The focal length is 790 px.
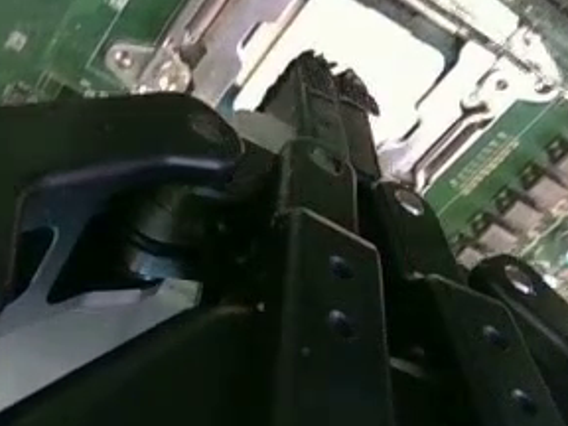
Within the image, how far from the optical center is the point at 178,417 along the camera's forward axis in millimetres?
72

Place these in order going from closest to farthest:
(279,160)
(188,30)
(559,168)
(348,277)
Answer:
(348,277) < (279,160) < (188,30) < (559,168)

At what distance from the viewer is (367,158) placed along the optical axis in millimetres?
136

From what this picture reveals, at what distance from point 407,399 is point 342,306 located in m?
0.01

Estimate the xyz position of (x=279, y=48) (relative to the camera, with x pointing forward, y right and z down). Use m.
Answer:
(0.189, -0.001, -0.040)

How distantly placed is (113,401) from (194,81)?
0.14 m

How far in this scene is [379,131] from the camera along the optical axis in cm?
20.5

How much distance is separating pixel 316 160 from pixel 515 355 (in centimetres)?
4.2

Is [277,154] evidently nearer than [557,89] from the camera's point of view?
Yes

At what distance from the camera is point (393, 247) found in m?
0.11

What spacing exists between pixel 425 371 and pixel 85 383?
4.2 centimetres

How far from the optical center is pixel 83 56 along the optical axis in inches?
7.85

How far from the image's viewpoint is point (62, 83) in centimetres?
20.5

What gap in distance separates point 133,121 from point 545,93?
13.6 centimetres

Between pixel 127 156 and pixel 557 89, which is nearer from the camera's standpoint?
pixel 127 156

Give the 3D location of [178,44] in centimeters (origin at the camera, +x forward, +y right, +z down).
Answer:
(19.1, -2.6, -4.2)

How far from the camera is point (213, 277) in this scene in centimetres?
11.2

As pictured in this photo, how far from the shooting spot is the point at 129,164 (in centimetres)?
9.6

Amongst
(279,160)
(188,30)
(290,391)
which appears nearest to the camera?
(290,391)

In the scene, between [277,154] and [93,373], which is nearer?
[93,373]

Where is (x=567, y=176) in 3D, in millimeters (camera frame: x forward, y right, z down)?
(216, 77, -10)

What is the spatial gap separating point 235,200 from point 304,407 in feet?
0.15

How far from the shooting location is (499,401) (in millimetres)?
83
